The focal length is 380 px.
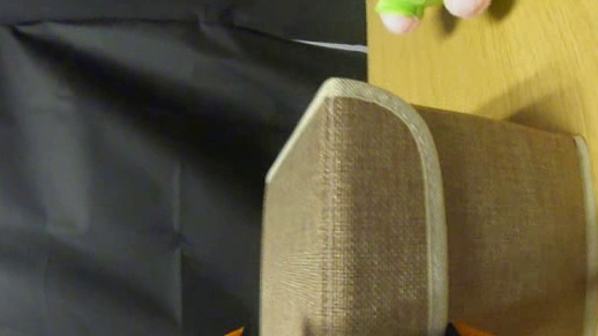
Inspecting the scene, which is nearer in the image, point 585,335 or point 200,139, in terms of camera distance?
point 585,335

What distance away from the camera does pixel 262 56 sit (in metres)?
1.01

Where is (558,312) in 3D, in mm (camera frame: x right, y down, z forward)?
(151, 99, 170)

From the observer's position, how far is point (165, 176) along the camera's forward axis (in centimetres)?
89.4

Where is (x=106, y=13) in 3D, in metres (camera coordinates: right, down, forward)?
(-0.580, -0.517, 0.928)

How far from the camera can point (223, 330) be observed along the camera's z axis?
817 millimetres

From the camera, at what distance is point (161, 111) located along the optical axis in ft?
3.08

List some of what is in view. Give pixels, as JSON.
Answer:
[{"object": "storage box lid", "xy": [352, 299]}]

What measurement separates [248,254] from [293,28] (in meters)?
0.73

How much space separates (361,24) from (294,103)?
332 millimetres

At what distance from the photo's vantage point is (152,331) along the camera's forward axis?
2.592 ft

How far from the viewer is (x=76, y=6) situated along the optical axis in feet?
2.88

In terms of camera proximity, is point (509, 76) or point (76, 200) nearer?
point (509, 76)

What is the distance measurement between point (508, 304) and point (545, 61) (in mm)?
221

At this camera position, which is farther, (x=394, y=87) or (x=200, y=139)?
(x=200, y=139)

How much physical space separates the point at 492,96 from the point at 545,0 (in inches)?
4.72

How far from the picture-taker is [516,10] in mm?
277

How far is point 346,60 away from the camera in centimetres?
108.7
